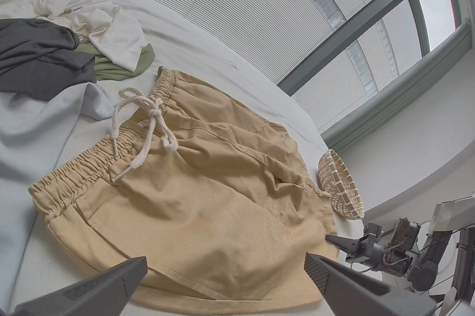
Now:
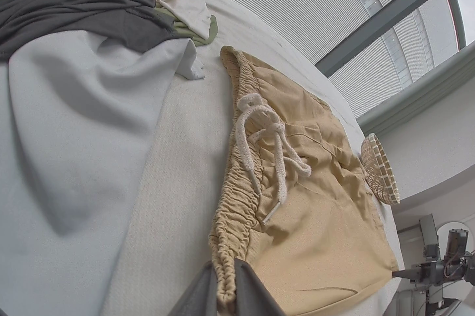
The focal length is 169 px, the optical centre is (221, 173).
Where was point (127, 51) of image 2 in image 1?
[34, 103]
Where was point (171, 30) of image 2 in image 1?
[85, 71]
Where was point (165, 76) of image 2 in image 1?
[67, 122]
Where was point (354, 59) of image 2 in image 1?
[317, 76]
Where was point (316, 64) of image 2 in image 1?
[279, 83]
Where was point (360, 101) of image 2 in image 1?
[325, 116]
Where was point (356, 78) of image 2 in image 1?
[319, 94]
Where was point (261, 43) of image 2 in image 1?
[207, 67]
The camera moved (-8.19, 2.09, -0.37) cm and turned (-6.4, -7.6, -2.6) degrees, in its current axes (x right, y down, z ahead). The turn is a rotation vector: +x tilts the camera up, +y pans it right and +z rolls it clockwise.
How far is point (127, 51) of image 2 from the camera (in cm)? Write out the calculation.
Match in image 1: (34, 103)
Lens distortion: too large to triangulate
Estimated depth ≈ 12.0 cm
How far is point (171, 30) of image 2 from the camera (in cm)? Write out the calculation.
Match in image 1: (85, 71)
Lens distortion: too large to triangulate
Estimated depth ≈ 15.7 cm
